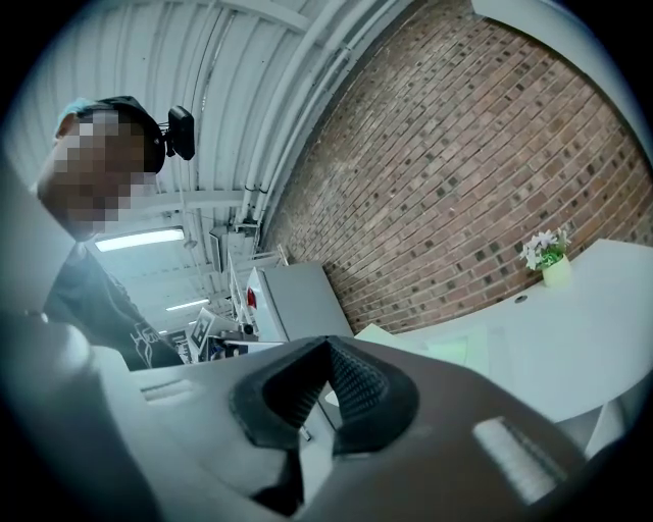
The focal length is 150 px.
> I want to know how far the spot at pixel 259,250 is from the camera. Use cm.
Estimated at 265.0 centimetres.
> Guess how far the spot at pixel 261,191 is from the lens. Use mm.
Its depth is about 1568 millimetres.
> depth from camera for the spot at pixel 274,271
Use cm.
Estimated at 104.3 centimetres.
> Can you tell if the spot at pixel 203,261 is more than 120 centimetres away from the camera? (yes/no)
yes
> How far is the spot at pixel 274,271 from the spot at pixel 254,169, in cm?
Just about 103.4 centimetres.
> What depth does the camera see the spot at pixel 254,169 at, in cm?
Maybe 128.3 centimetres.
